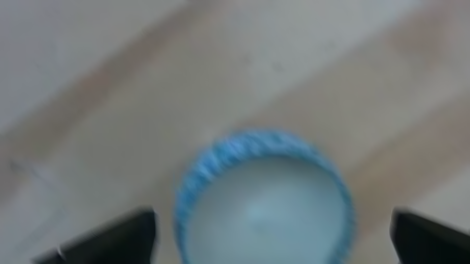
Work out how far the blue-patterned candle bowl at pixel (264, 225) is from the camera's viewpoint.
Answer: roughly 0.109 m
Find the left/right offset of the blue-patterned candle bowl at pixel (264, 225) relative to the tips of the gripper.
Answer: 0.004 m left
